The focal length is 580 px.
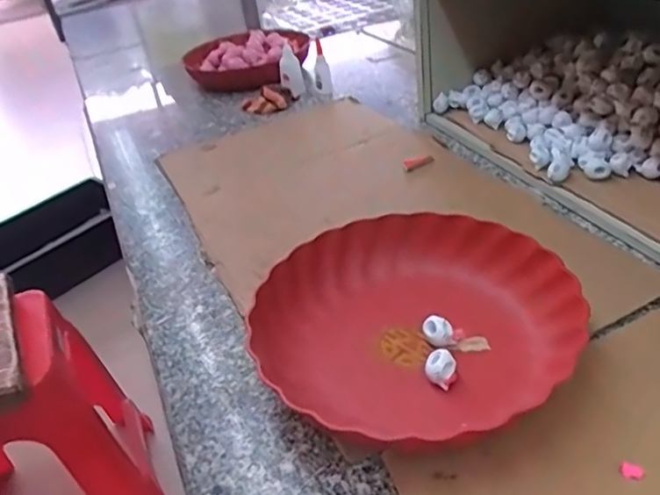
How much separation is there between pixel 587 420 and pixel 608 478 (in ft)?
0.131

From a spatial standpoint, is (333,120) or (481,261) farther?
(333,120)

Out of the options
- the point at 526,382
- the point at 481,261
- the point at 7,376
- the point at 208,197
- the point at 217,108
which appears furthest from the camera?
the point at 217,108

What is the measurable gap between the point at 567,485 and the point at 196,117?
85.7 centimetres

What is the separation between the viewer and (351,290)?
0.524 m

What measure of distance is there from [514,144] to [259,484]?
50.4 cm

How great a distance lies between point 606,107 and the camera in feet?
2.132

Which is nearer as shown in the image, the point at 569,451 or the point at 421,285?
the point at 569,451

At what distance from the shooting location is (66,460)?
110.5 cm

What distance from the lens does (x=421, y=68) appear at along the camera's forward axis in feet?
2.627

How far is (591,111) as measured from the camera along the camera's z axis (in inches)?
25.97

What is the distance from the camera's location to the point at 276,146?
0.836 metres

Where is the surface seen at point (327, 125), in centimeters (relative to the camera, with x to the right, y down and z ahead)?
(-0.3, -18.2, 86.4)

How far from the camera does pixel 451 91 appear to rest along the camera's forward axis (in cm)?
81.5

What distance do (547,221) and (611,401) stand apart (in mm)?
246

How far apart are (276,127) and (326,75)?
16.3cm

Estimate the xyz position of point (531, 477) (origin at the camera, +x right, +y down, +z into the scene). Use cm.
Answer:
(12.5, 14.3, 35.6)

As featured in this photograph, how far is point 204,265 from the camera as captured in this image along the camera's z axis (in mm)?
607

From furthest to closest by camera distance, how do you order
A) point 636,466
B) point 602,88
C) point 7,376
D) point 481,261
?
point 7,376 > point 602,88 > point 481,261 > point 636,466

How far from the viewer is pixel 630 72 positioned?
66.5cm

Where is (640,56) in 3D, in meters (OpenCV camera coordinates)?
(0.360, -0.221, 0.668)

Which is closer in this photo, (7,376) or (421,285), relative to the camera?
(421,285)

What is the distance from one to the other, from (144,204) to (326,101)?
0.384 metres
